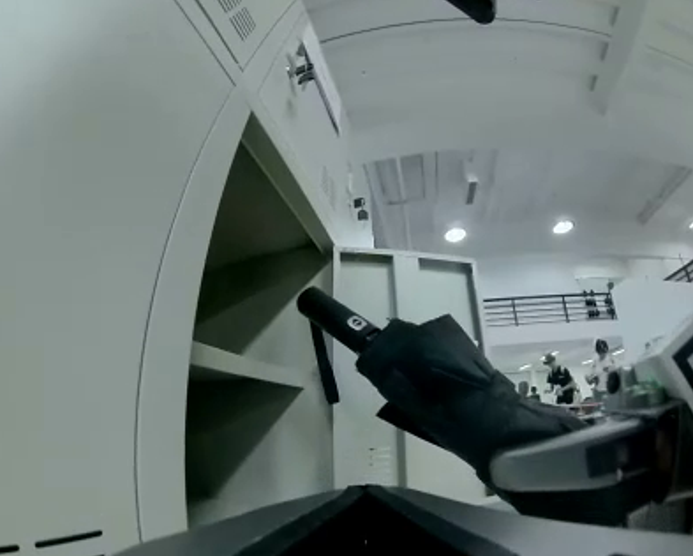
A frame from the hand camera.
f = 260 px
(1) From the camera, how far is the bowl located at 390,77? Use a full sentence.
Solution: No bowl in view, so I can't say.
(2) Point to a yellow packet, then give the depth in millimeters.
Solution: I can't answer that: there isn't a yellow packet in the photo.
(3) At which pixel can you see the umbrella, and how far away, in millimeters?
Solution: 454,389, 163 millimetres
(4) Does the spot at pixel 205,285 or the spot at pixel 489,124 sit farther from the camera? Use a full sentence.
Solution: Depth comparison of the spot at pixel 205,285 and the spot at pixel 489,124: the farther is the spot at pixel 489,124.
